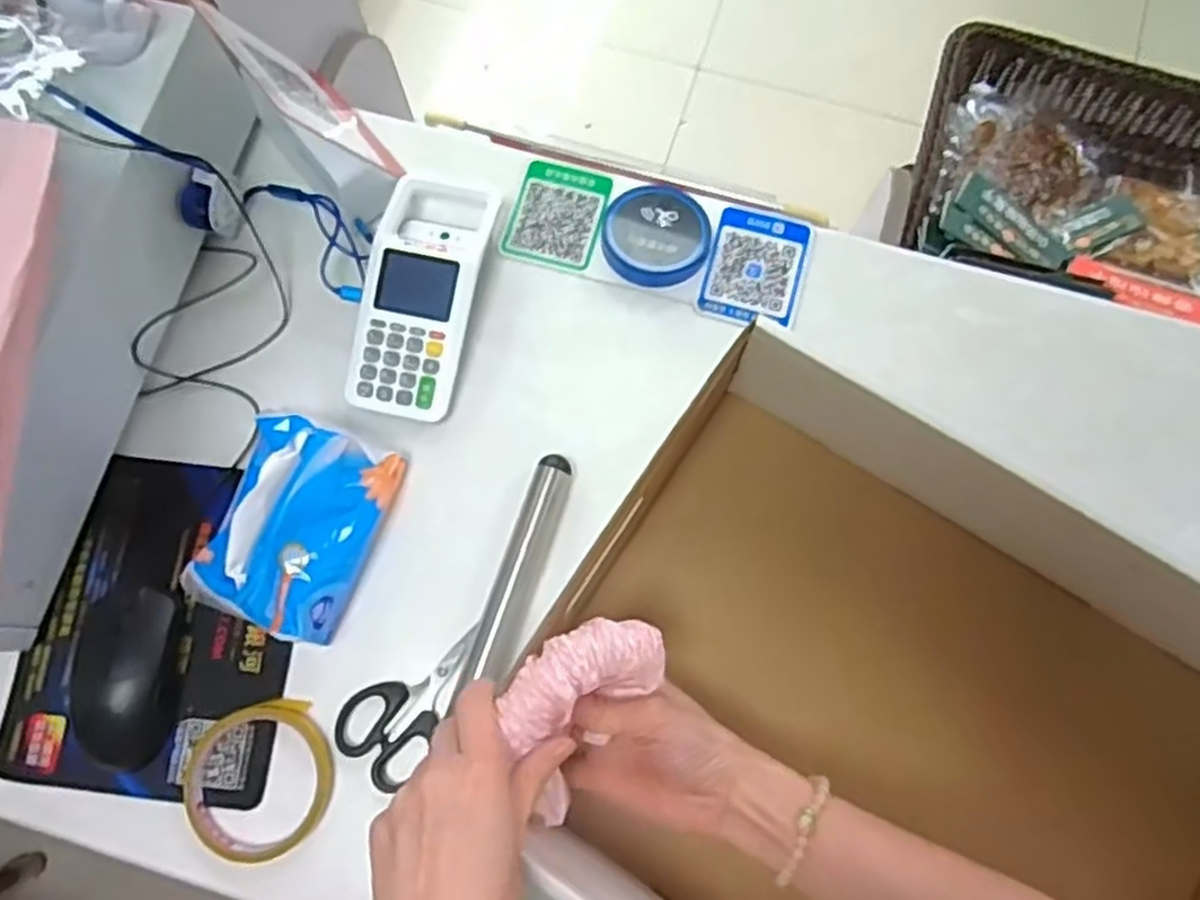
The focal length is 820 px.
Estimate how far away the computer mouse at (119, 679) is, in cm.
52.1
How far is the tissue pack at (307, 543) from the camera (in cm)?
51.5
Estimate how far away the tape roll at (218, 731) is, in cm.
51.4
